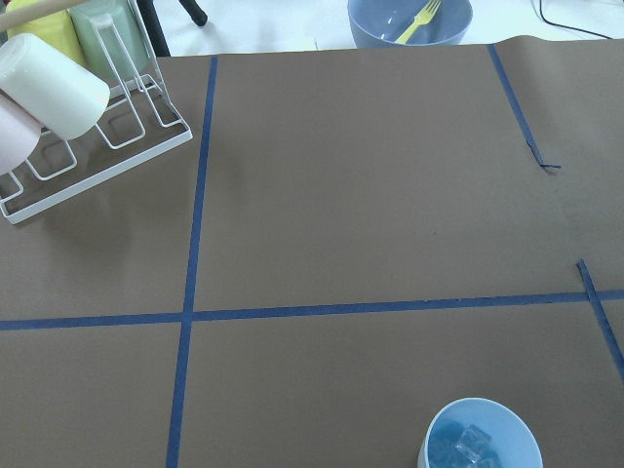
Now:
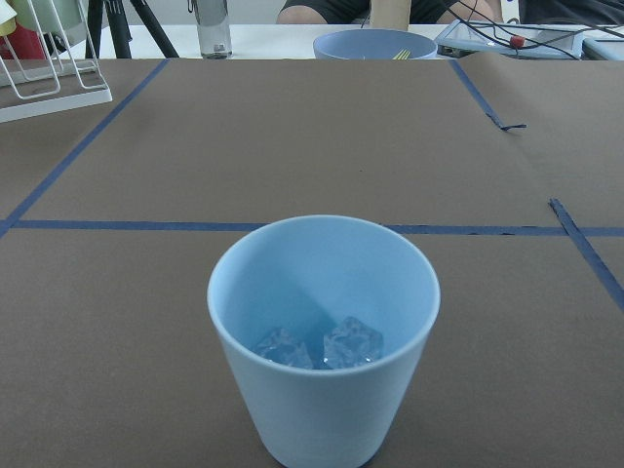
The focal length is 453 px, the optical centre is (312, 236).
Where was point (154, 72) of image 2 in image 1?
[211, 83]
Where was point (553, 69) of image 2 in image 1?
[584, 60]
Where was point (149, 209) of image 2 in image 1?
[286, 292]
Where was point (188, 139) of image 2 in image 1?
[284, 197]
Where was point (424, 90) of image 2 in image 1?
[471, 104]
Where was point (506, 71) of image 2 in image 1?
[542, 66]
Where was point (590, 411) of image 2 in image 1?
[594, 451]
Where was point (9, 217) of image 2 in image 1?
[184, 309]
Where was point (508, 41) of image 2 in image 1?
out of view
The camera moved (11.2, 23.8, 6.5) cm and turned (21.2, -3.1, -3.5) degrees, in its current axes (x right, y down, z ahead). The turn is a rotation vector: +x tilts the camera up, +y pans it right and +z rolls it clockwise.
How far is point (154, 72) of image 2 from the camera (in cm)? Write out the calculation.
Match in image 1: (211, 83)
Lens distortion: small
Corrected for the turn = (211, 83) rotated by (-21.2, 3.1, 3.5) degrees = (245, 252)
Parallax in y = 252 − 72 = 180 px
Pixels from centre = 252 − 236 = 16 px
Depth = (focal length × move down − pixels from centre × move ahead) / parallax = (453 × 23.8 − 16 × 6.5) / 180 = (10781.4 − 104) / 180 = 10677.4 / 180 = 59.3 cm
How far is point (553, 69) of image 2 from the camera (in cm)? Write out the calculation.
Match in image 1: (584, 60)
Lens distortion: small
Corrected for the turn = (584, 60) rotated by (-21.2, 3.1, 3.5) degrees = (605, 250)
Parallax in y = 250 − 69 = 181 px
Pixels from centre = 250 − 236 = 14 px
Depth = (focal length × move down − pixels from centre × move ahead) / parallax = (453 × 23.8 − 14 × 6.5) / 181 = (10781.4 − 91) / 181 = 10690.4 / 181 = 59.1 cm
